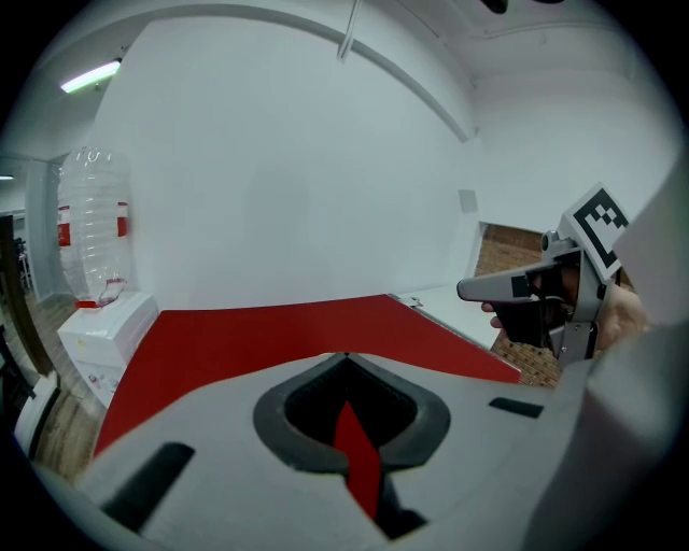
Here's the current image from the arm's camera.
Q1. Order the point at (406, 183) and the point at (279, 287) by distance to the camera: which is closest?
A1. The point at (279, 287)

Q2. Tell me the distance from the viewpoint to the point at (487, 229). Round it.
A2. 50 in

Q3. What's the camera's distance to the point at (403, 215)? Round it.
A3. 35 in

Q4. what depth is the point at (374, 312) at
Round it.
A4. 30 in

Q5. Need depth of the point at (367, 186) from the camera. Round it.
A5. 28 in

